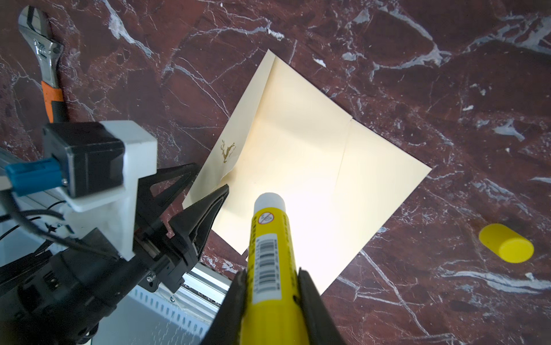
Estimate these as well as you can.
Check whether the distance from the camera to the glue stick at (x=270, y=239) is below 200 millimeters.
yes
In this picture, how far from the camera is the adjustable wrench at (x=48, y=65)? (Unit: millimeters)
Around 263 millimeters.
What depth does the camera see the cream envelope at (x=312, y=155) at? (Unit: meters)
It's about 0.221 meters away.
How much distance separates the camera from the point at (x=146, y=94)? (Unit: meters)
About 0.250 meters.
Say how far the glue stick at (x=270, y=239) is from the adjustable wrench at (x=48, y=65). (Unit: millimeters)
I'd say 385 millimeters.
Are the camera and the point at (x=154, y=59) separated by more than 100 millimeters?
yes
